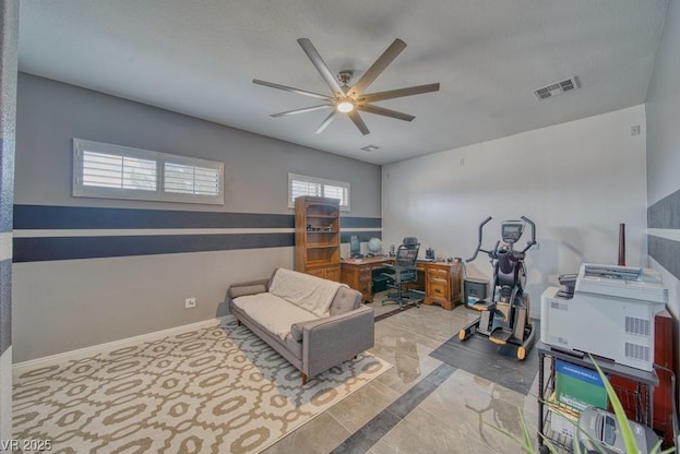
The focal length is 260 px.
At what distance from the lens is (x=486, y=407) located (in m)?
2.13

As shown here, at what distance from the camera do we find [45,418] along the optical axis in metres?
2.01

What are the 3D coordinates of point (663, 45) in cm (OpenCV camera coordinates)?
(262, -148, 207)

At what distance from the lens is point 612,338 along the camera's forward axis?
5.17ft

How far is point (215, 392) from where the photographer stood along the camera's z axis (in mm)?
2319

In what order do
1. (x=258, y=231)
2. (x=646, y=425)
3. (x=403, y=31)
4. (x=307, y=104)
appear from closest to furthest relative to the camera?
(x=646, y=425)
(x=403, y=31)
(x=307, y=104)
(x=258, y=231)

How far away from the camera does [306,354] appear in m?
2.30

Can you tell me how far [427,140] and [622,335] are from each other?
3817 millimetres

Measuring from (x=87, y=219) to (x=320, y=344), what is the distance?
3013 mm

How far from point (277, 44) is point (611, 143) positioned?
443cm

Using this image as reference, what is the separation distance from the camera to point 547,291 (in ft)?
6.46

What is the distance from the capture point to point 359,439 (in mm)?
1843

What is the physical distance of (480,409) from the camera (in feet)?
6.93

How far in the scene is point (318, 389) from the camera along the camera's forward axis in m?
2.37

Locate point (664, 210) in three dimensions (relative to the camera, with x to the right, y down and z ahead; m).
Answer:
(2.74, -0.15, 2.17)

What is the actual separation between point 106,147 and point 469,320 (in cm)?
546

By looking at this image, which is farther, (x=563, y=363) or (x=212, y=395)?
(x=212, y=395)

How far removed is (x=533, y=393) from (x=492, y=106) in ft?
10.6

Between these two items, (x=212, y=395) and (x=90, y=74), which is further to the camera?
(x=90, y=74)

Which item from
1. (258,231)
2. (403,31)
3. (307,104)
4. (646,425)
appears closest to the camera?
(646,425)

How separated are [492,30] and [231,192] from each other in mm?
3681

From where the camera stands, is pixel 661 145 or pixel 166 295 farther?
pixel 166 295

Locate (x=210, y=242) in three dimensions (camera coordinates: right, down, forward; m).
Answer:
(-1.93, 0.23, 3.79)
